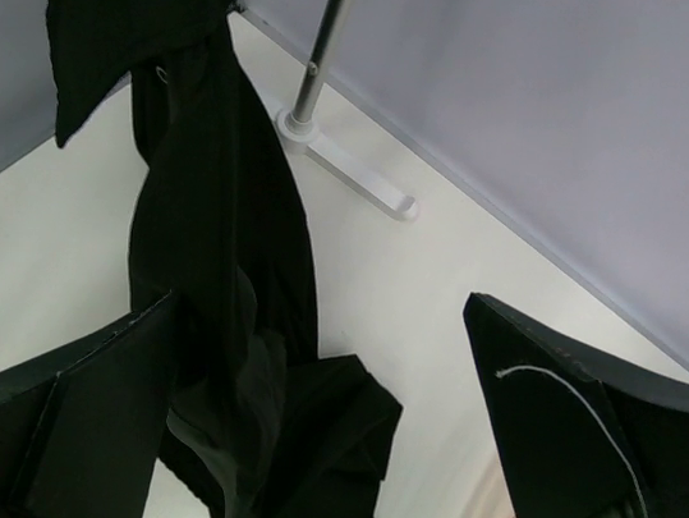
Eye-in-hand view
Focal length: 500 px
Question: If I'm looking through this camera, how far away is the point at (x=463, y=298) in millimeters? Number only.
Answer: 633

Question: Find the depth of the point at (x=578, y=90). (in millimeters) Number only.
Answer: 522

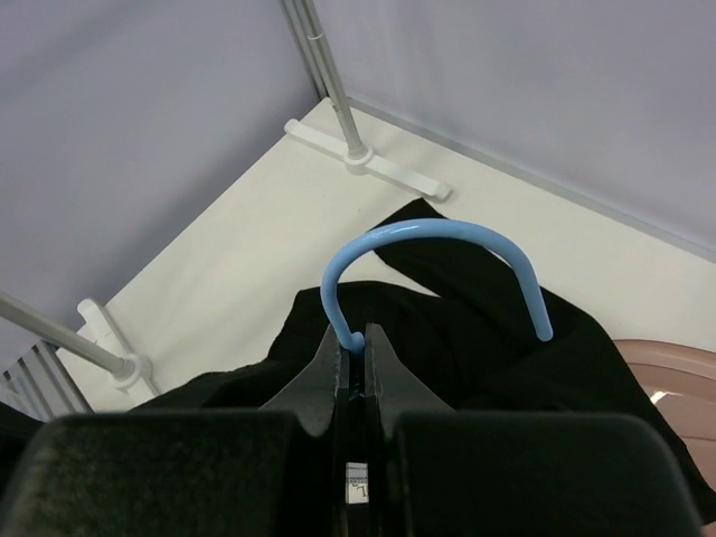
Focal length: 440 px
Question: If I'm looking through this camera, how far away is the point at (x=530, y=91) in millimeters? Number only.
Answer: 581

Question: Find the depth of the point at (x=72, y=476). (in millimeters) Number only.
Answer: 31

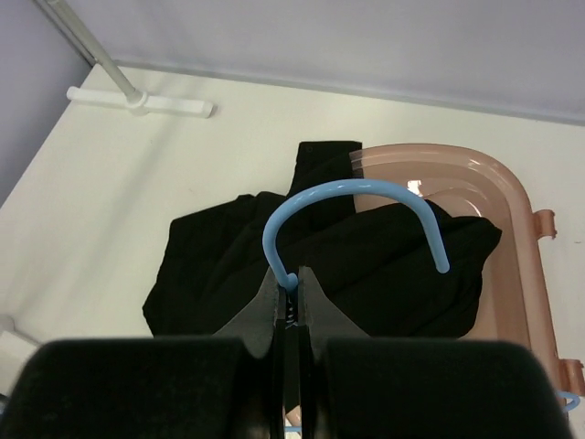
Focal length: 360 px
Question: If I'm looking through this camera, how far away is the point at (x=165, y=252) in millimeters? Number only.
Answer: 633

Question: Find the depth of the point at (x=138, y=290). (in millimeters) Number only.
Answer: 615

